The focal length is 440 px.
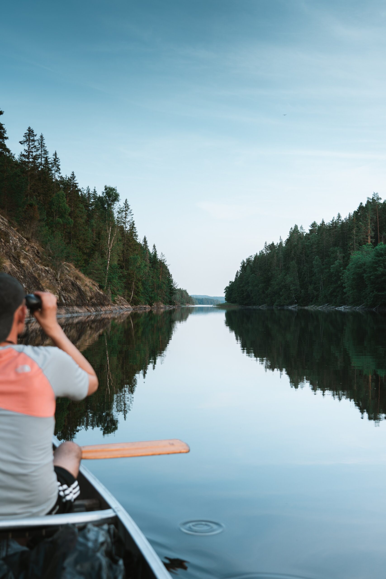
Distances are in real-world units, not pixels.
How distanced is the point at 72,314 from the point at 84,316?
5.16 feet

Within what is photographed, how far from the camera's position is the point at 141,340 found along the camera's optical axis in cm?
2150

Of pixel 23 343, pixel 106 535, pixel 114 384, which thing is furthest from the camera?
pixel 23 343

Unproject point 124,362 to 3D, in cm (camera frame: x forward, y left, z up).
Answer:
(1443, 226, -243)

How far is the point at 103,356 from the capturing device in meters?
15.2

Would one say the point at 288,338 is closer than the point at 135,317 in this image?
Yes

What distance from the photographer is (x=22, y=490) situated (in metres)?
2.55

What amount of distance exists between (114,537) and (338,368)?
11417mm

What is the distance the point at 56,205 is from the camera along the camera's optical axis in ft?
195

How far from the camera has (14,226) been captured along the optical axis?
45.7 meters

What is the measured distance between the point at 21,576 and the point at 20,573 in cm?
2

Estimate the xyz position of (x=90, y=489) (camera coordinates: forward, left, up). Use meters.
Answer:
(3.61, 0.85, -1.65)

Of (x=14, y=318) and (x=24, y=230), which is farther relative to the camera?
(x=24, y=230)

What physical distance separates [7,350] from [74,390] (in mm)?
454

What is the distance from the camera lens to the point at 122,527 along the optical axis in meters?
2.76

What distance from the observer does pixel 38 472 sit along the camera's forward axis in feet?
8.34

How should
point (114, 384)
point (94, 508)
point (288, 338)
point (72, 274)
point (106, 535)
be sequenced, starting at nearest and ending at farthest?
point (106, 535)
point (94, 508)
point (114, 384)
point (288, 338)
point (72, 274)

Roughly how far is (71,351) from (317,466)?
4.21 m

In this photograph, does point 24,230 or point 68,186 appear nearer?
point 24,230

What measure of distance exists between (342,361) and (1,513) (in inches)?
522

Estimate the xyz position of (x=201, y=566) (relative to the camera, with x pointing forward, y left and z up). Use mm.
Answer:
(3420, -66, -2177)

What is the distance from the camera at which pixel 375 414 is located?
8211mm

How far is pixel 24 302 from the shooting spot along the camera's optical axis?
277cm
